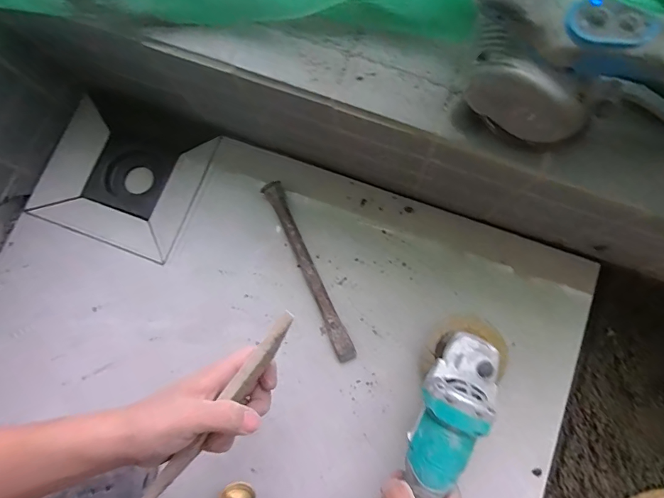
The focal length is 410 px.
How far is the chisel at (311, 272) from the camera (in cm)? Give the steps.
Edges: (268, 182), (349, 360)
Physical size ≈ 25.0 cm
Apparent size = sqrt((349 - 268)^2 + (360 - 182)^2) = 196 px
Distance = focal length * physical size / apparent size = 410 * 25.0 / 196 = 52.3 cm
